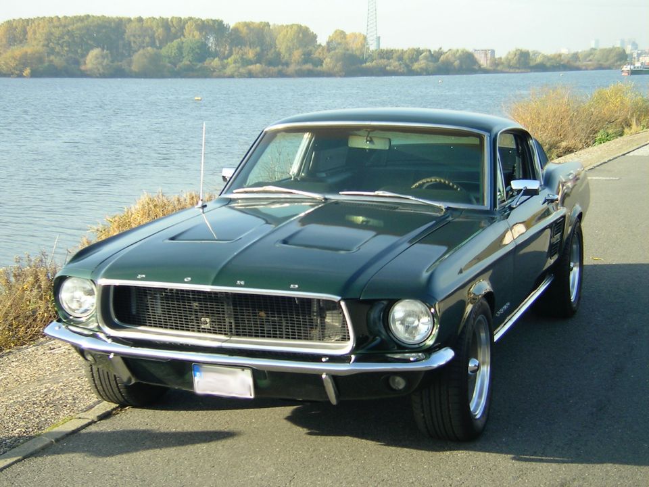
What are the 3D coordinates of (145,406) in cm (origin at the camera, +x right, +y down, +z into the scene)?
(-100, 91, 511)

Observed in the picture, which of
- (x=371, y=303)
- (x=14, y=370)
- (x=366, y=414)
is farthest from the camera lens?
(x=14, y=370)

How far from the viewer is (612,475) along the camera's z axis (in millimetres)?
4176

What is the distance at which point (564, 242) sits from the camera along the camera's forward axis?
675 cm

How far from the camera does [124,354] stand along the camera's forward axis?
171 inches

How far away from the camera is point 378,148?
5836 mm

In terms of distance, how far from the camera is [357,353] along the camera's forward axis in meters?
4.06

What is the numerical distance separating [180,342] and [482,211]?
2.03 m

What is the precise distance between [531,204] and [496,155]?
21.3 inches

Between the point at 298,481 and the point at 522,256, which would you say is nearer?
the point at 298,481

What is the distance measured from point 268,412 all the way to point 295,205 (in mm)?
1232

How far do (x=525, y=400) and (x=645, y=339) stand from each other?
1618 millimetres

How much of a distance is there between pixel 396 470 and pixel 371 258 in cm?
99

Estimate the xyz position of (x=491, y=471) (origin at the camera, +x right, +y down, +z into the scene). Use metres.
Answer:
(0.77, 1.06, 4.21)

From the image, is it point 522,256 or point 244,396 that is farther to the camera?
point 522,256

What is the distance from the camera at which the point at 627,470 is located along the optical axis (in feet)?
13.9

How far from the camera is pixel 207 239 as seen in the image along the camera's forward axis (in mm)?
4750

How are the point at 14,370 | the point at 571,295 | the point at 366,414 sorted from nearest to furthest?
the point at 366,414 < the point at 14,370 < the point at 571,295

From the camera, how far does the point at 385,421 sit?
486 centimetres

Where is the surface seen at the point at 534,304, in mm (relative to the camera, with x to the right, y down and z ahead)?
(1616, 466, 7008)

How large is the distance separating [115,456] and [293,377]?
103cm

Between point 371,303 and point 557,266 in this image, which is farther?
point 557,266

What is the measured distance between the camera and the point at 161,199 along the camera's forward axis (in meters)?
12.4
